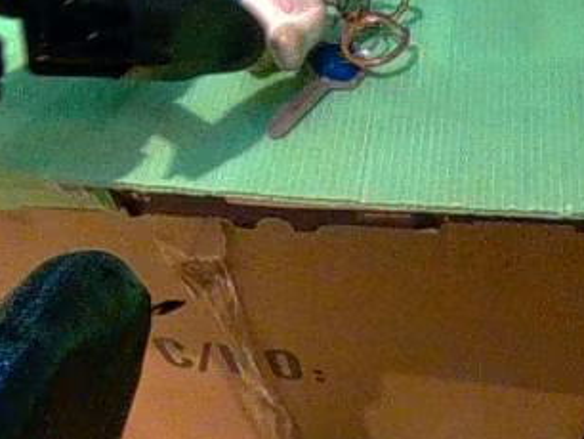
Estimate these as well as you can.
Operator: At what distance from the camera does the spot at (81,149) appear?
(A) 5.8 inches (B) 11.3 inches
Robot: B
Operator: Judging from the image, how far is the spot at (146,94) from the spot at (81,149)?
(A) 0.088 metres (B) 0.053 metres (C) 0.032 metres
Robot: C
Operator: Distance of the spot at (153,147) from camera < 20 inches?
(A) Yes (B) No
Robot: A
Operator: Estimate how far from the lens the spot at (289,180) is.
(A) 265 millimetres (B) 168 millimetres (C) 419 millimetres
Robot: A
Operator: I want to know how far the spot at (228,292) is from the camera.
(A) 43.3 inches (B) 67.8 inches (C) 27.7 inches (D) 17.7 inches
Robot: D
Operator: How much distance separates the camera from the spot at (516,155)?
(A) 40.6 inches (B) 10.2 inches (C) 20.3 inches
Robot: B
